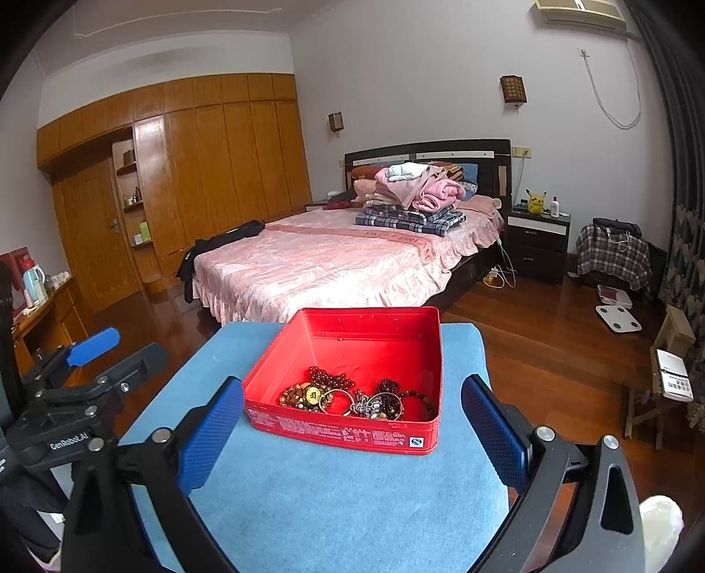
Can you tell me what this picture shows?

A gripper faces an open red container of beads and bracelets on a blue-covered surface, in a bedroom with a pink-covered bed and wooden wardrobes.

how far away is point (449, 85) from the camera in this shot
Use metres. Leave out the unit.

1.726

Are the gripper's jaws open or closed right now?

Open

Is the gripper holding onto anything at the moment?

No, nothing

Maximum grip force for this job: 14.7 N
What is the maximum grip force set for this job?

14.7 N

